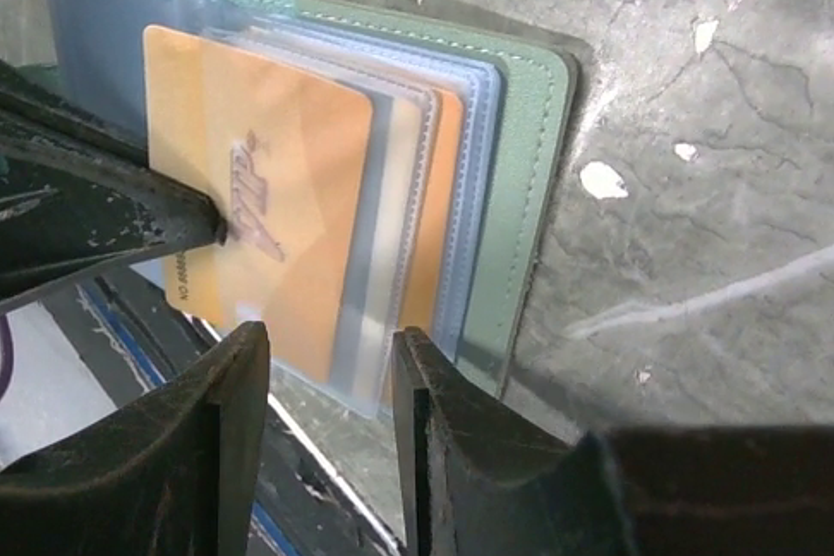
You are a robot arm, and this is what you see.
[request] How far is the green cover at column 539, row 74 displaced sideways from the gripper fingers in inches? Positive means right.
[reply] +1.4
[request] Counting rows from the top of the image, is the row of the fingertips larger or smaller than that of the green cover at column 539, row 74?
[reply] larger
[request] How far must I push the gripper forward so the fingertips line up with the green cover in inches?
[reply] 0.7
